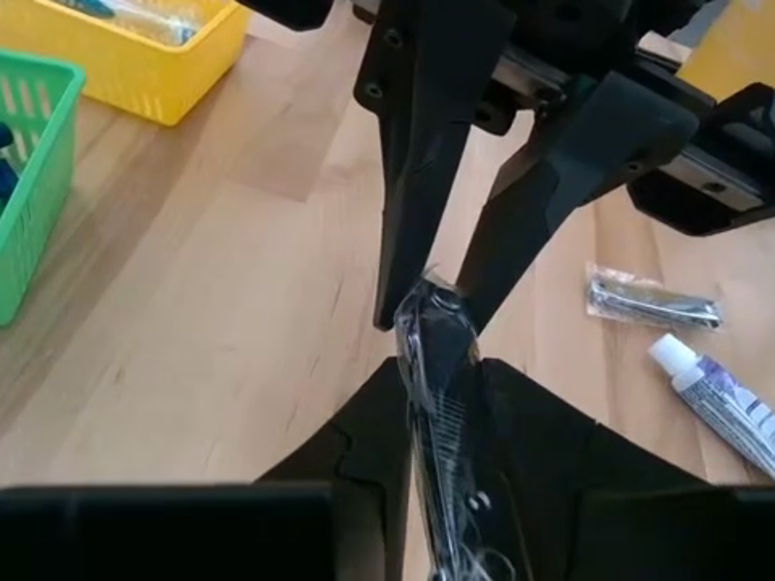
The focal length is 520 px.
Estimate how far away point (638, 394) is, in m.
0.275
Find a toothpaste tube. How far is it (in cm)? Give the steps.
Location: (727, 405)
Edge pixels: (716, 432), (753, 395)
Span in pixels = √((753 - 716)² + (432 - 395)²) = 52 px
Actual span ≈ 2.6 cm
Depth = focal length × actual span / span in pixels = 520 × 2.6 / 52 = 26.0 cm
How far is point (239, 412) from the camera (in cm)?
21.1
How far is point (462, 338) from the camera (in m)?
0.119
